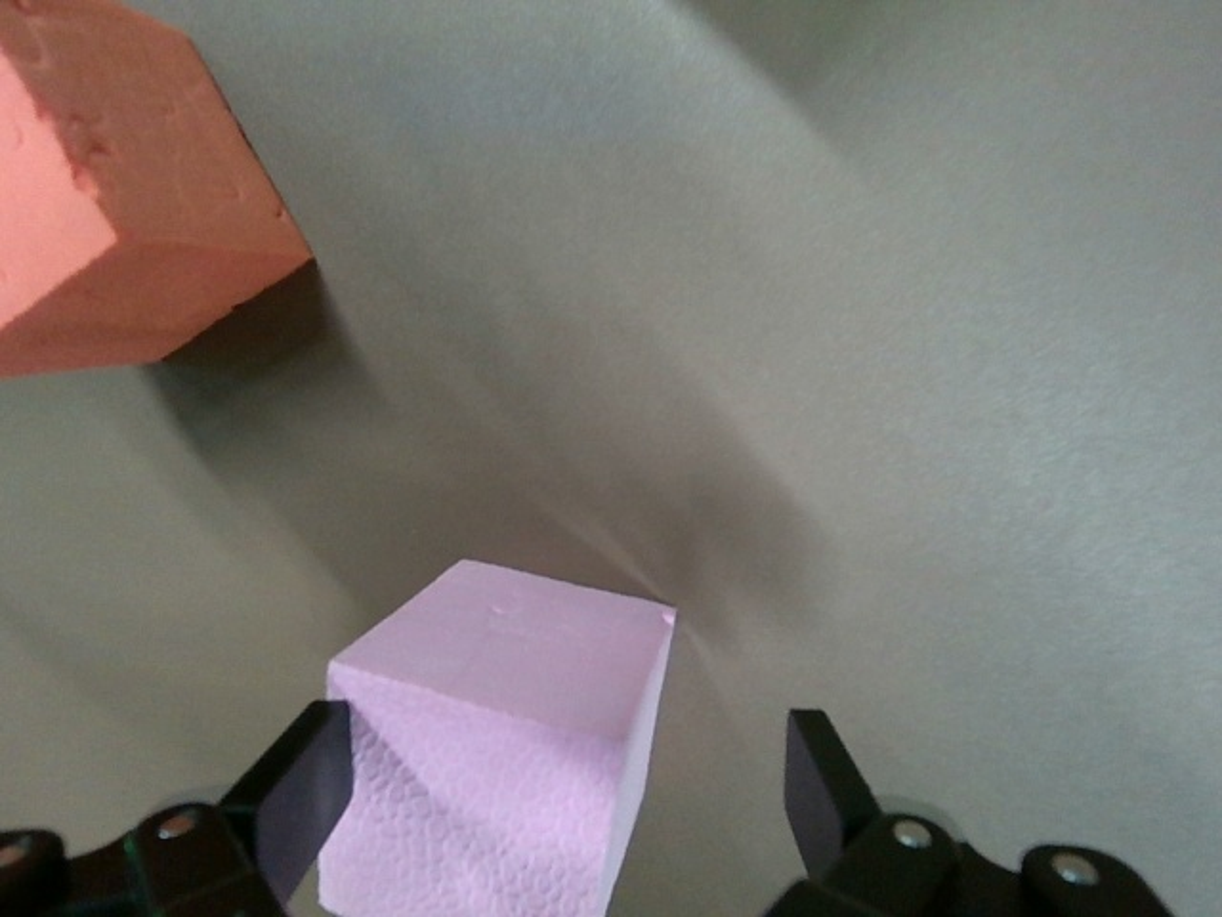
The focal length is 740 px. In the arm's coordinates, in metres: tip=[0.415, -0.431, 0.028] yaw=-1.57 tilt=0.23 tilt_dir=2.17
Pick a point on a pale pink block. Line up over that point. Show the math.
Pale pink block: at (503, 696)
Going straight down, the gripper lands at: (570, 746)
Offset right in the image ≈ -0.007 m
Offset up in the image ≈ 0.023 m
Image right, in the arm's axes = (cos(yaw), sin(yaw)) = (cos(-1.57), sin(-1.57)) = (0.001, -1.000)
Image up, in the arm's axes = (-sin(yaw), cos(yaw)) = (1.000, 0.001)
Move = offset right × image right + offset up × image up = -0.007 × (0.001, -1.000) + 0.023 × (1.000, 0.001) = (0.023, 0.007) m
Target = tip + move = (0.415, -0.431) + (0.023, 0.007) = (0.438, -0.424) m
Length of the move = √(0.023² + 0.007²) = 0.024 m
Lined up before the move (within 0.02 m)? 0.024 ≥ 0.02, so no
